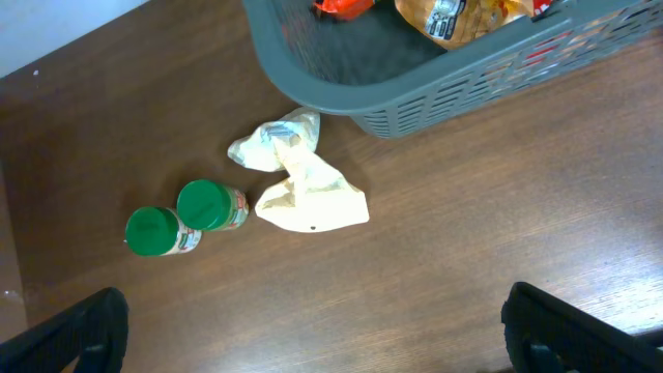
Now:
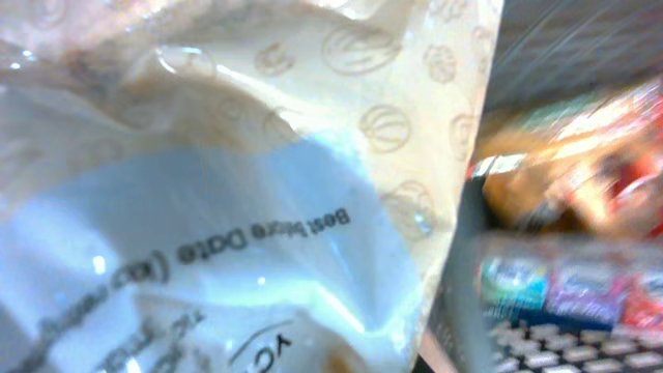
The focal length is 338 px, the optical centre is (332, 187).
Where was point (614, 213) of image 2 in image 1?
out of view
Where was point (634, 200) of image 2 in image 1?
out of view
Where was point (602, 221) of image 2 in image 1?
out of view
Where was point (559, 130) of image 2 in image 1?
out of view
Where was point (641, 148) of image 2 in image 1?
out of view
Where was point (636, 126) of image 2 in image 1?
out of view
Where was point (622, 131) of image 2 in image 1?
out of view
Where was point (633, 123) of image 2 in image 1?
out of view
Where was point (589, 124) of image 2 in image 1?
out of view
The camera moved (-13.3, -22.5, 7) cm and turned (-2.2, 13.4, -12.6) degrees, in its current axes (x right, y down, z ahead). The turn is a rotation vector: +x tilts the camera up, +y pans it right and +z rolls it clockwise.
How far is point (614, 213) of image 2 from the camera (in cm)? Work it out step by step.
In image 1: out of view, so can't triangulate
Depth ≈ 31.3 cm
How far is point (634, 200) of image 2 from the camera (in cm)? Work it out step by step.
In image 1: out of view, so can't triangulate
Depth ≈ 31.6 cm
